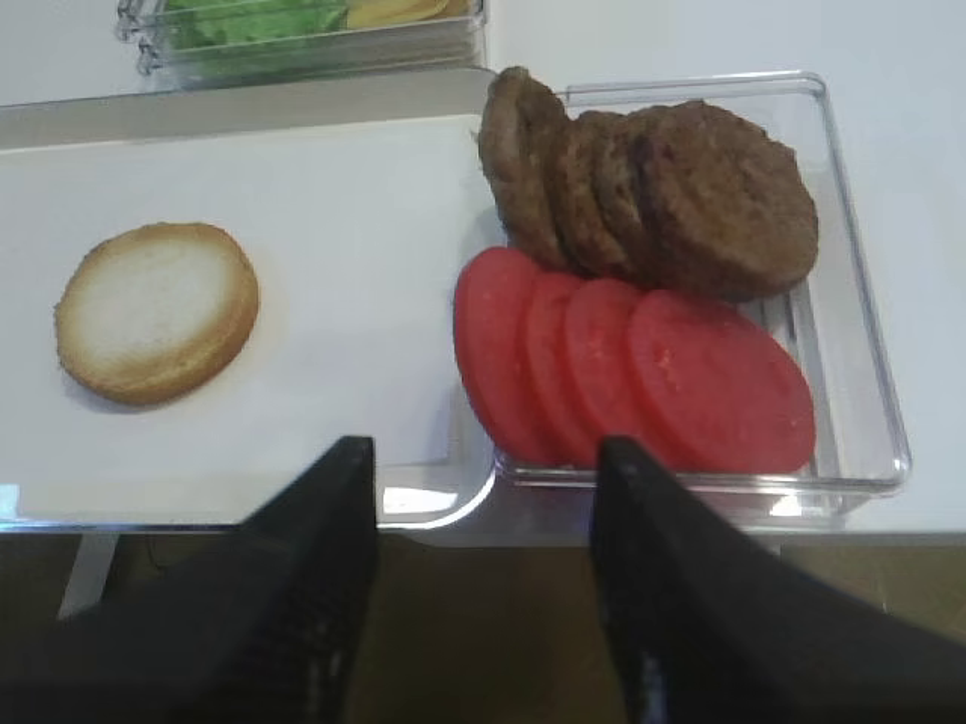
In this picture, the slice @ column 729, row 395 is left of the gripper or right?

right

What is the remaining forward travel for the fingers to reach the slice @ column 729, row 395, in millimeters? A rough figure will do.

144 millimetres

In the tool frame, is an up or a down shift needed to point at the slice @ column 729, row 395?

down

